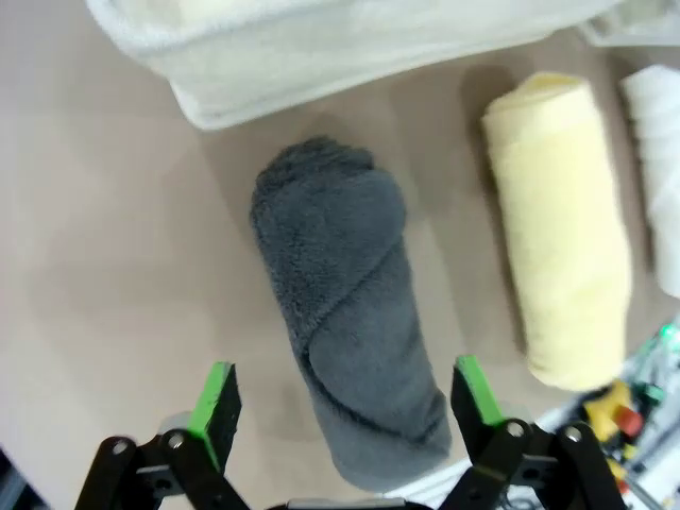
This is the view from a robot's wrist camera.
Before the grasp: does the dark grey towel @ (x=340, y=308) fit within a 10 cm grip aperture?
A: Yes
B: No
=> A
